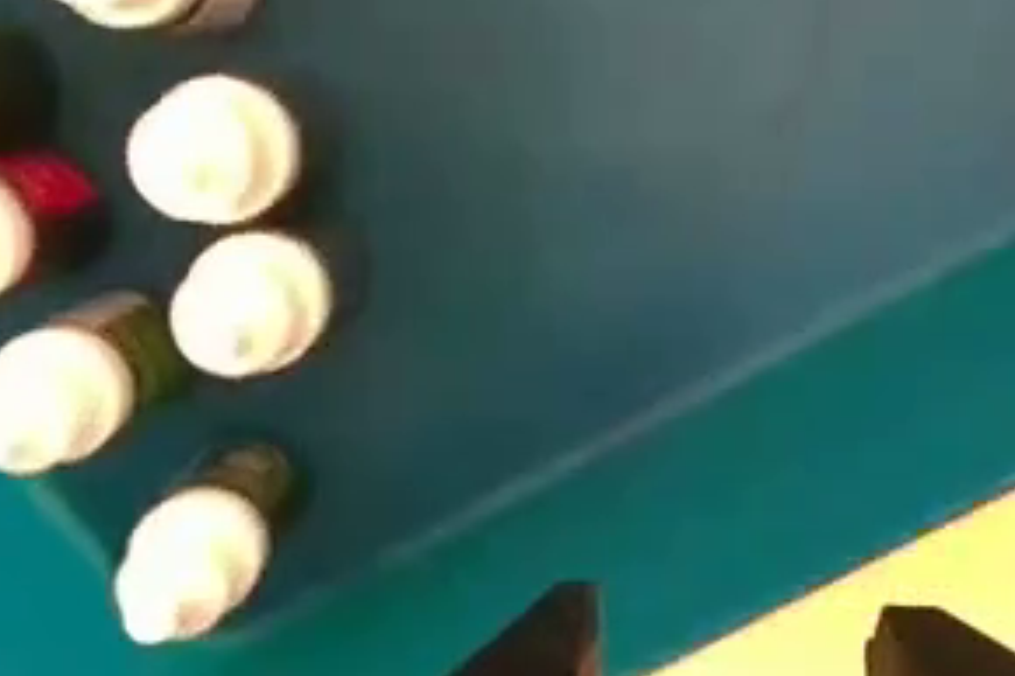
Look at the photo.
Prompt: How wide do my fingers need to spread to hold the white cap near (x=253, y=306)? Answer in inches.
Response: 0.8 inches

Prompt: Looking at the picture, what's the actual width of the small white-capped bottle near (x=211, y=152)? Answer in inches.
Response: 0.8 inches

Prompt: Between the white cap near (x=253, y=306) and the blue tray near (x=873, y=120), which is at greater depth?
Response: the blue tray

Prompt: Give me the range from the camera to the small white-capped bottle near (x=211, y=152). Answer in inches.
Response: 5.4 inches

